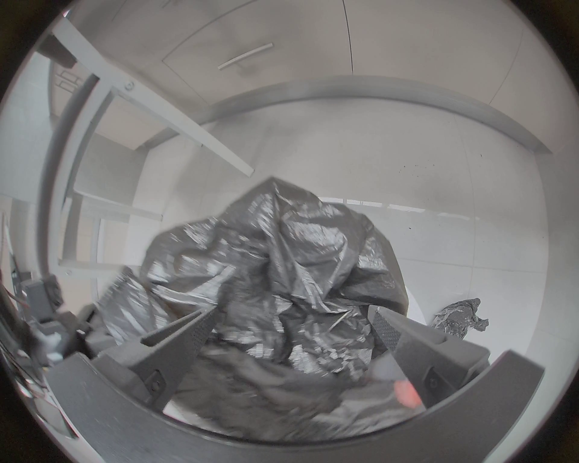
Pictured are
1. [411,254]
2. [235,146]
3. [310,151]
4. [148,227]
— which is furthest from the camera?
[148,227]

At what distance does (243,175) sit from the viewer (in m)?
0.44

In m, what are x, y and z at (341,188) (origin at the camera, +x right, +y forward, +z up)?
(0.122, 0.345, 0.098)

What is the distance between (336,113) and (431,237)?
402 millimetres

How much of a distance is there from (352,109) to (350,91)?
0.206 feet

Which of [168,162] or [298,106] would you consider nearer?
[298,106]

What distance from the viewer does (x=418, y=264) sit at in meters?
0.27

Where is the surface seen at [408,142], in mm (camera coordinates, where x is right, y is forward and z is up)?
(299, 299, 220)

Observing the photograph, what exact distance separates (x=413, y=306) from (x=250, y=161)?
56.7 cm

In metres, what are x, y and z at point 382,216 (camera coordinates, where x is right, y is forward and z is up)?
(0.203, 0.310, 0.030)

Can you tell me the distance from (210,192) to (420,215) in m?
0.60

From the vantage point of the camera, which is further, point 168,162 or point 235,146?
point 168,162

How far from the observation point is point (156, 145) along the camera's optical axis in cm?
73.1

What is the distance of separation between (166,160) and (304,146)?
736mm

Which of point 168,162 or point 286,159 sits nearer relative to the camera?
point 286,159

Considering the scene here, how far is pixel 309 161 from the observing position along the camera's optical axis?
37.9cm

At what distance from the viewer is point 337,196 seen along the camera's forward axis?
1.137 ft

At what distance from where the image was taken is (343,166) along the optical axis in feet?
1.14

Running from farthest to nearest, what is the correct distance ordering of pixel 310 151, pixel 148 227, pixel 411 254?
1. pixel 148 227
2. pixel 310 151
3. pixel 411 254

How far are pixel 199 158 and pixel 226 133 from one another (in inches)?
5.88

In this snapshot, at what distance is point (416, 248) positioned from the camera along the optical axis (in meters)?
0.28

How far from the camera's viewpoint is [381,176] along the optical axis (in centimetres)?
31.7

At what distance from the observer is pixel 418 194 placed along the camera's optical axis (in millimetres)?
285
